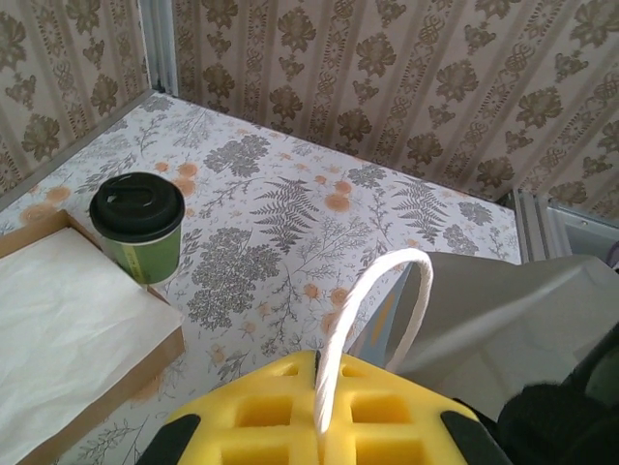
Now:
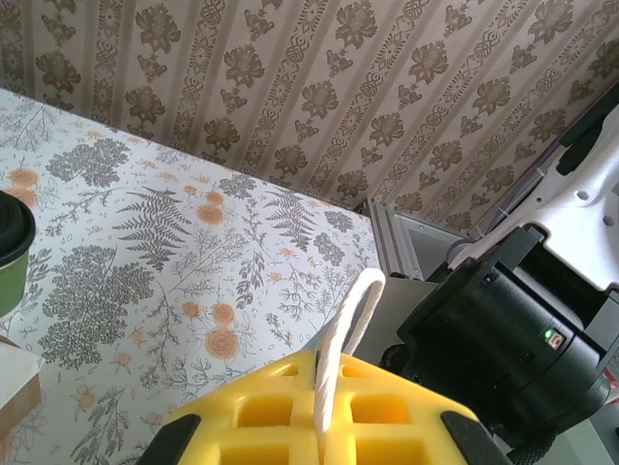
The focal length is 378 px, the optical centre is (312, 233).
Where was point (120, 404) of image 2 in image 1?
[243, 365]
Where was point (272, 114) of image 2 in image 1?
[404, 102]
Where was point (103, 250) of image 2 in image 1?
[241, 232]
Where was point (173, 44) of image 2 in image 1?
[309, 42]
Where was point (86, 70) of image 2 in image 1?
[239, 76]
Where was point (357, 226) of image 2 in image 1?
[497, 219]
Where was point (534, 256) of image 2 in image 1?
moved
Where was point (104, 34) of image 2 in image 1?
[253, 42]
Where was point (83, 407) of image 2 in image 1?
[215, 362]
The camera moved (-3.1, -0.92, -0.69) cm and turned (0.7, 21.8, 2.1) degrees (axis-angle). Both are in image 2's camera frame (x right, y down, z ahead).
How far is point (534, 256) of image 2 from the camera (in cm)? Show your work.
Same point in image 1: it moved, so can't triangulate
Estimated depth ~ 18.8 cm
